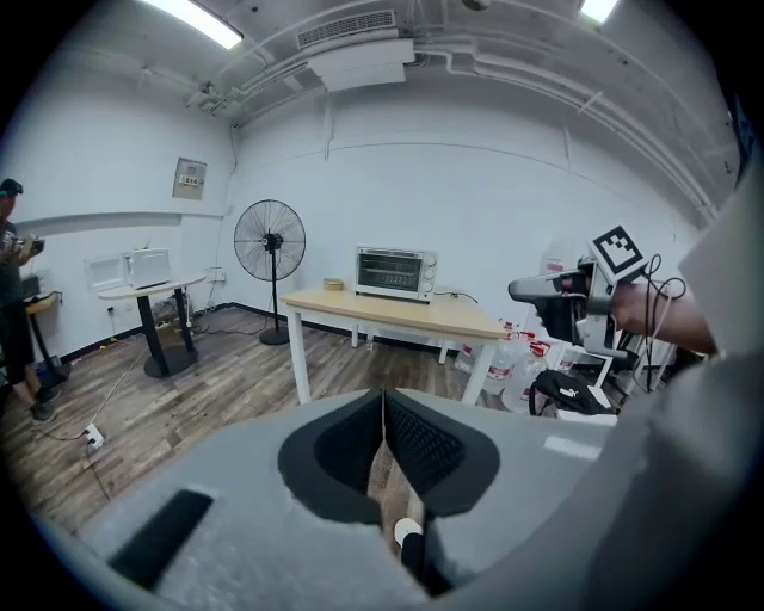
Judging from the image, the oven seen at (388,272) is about 0.406 meters long.
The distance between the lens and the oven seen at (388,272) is 0.917 meters.
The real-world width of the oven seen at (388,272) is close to 0.233 meters.
